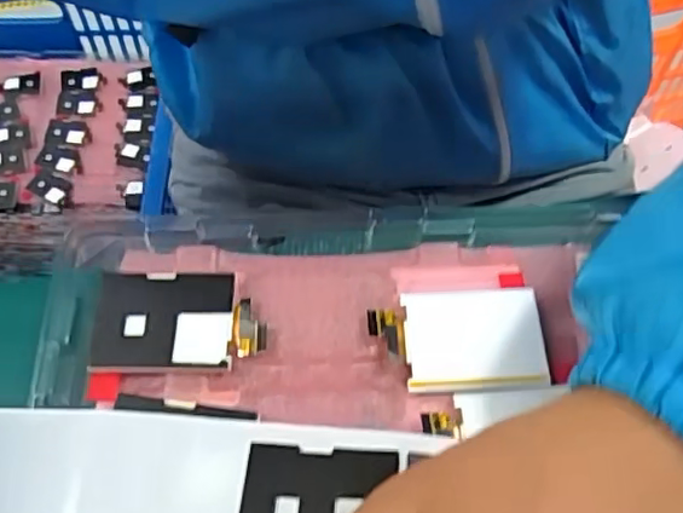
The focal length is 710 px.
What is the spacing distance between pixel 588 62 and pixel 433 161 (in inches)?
5.03

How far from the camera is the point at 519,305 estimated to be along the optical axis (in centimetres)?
24.7

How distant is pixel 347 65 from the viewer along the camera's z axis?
419mm

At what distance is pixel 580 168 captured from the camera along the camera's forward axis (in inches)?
20.26

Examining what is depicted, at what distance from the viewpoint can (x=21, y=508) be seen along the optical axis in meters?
0.218

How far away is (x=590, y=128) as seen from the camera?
502mm

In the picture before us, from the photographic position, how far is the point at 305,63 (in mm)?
412

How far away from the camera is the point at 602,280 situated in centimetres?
19.6

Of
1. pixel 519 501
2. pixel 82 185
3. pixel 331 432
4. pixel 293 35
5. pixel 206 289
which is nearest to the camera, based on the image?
pixel 519 501

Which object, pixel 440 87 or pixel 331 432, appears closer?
pixel 331 432

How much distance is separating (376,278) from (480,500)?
0.339 feet

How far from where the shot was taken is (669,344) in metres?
0.175

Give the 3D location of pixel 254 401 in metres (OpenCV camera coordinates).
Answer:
(-0.029, 0.048, 0.235)

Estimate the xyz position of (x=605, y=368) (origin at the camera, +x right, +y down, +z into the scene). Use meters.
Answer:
(0.070, 0.030, 0.185)

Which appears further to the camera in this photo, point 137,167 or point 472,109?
point 137,167

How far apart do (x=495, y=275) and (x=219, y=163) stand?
30.1cm

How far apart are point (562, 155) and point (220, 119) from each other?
9.32 inches

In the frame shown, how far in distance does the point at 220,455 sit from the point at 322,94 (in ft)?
0.856

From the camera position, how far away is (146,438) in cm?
22.2

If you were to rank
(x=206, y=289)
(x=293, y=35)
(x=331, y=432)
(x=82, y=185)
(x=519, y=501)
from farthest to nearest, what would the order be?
(x=82, y=185) → (x=293, y=35) → (x=206, y=289) → (x=331, y=432) → (x=519, y=501)

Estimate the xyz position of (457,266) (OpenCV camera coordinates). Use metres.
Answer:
(0.043, 0.004, 0.260)

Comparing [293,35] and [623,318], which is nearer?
[623,318]

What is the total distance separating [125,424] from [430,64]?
288 mm
